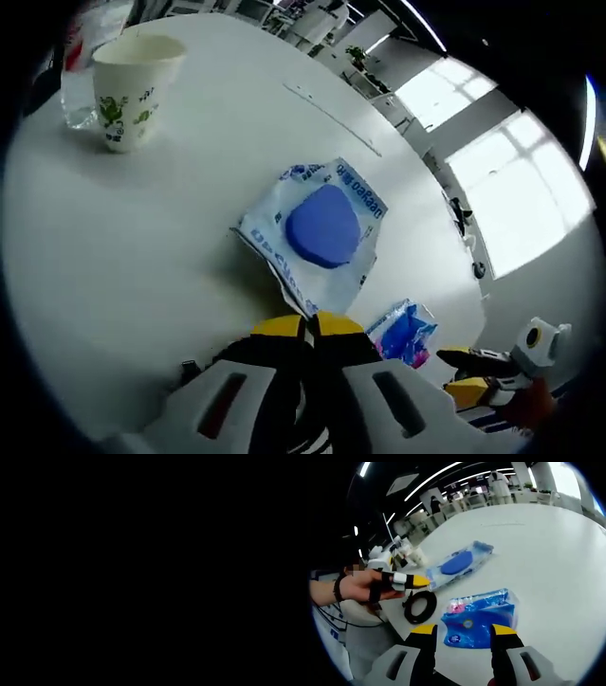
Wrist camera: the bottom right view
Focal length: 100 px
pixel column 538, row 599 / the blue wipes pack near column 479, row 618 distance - 5 in.
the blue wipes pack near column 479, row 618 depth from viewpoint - 6 in.
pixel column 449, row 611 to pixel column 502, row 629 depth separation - 5 in.
